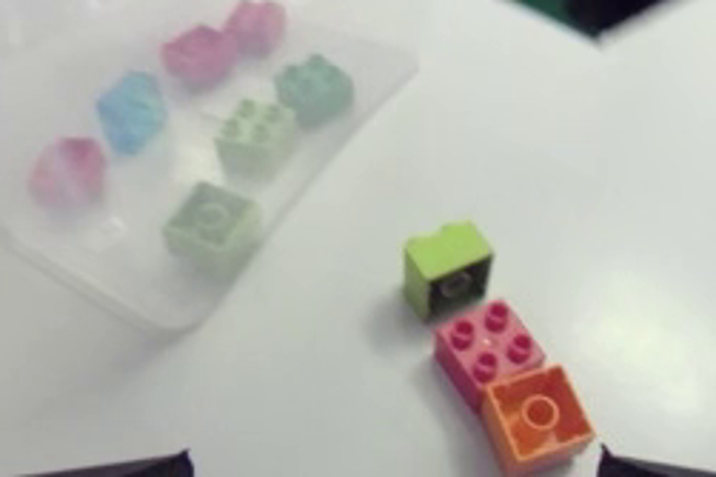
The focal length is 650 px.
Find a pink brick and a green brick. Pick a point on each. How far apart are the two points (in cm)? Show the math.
Pink brick: pixel (486, 349), depth ~ 24.0 cm
Green brick: pixel (212, 227), depth ~ 25.0 cm
Difference across the image ~ 11.7 cm
Depth difference = 25.0 - 24.0 = 1.0 cm
Total distance = sqrt(difference across the image**2 + depth difference**2) = sqrt(11.7**2 + 1.0**2) = 11.7 cm
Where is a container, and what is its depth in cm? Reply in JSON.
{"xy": [67, 21], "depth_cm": 11.7}
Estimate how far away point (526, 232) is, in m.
0.300
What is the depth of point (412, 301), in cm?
27.2
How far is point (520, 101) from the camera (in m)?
0.355
